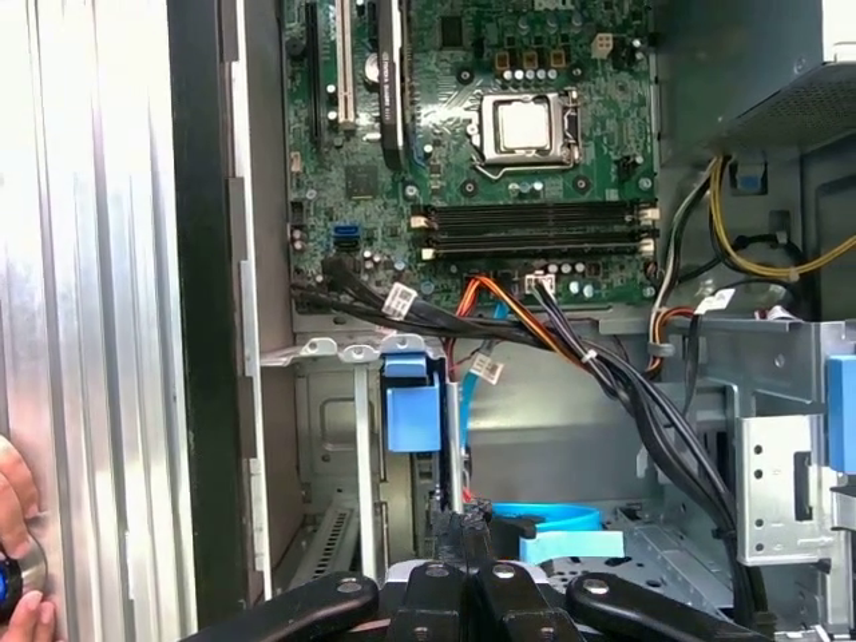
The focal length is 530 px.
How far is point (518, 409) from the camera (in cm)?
37.6
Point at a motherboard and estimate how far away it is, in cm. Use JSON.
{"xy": [471, 137], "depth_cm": 35.3}
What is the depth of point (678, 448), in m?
0.28
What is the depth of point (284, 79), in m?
0.35
